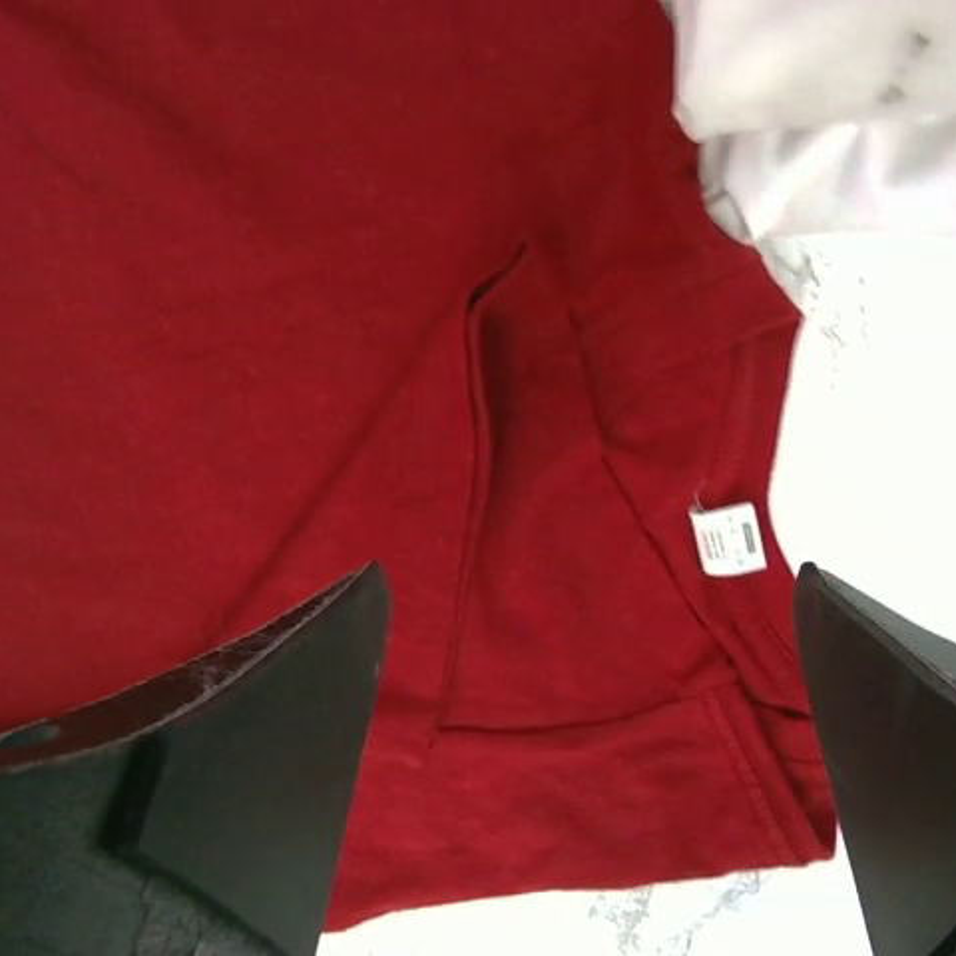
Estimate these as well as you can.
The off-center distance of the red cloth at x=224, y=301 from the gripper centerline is 10.9 cm to the left.
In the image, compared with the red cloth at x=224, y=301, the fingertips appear lower.
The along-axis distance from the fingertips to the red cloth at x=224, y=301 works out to 11.0 cm.
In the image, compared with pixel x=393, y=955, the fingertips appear higher.
